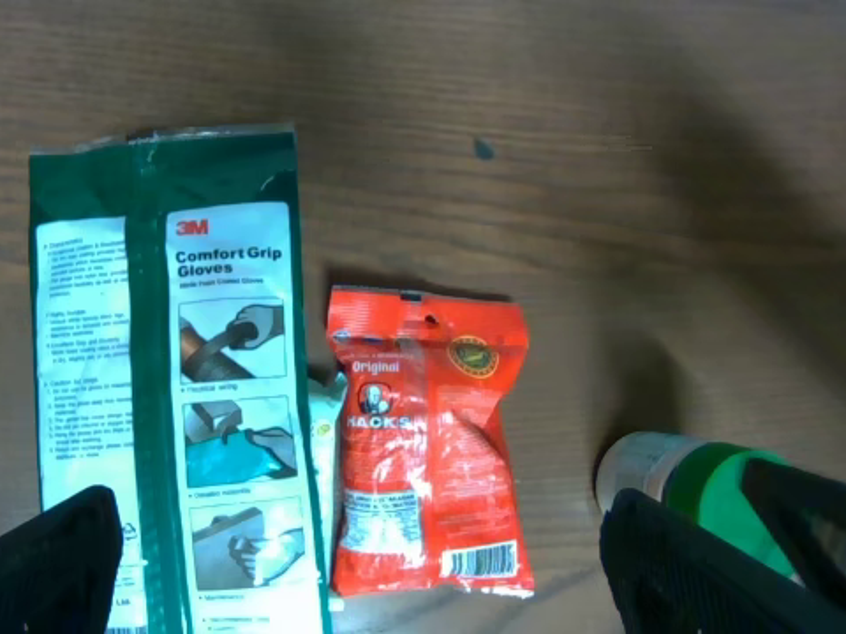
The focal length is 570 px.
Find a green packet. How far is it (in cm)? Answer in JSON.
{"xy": [164, 210], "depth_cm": 28.2}
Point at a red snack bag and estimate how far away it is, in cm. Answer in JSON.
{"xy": [430, 349], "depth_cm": 30.2}
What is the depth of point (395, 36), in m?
0.347
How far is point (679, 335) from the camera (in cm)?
36.9
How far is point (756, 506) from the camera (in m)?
0.205
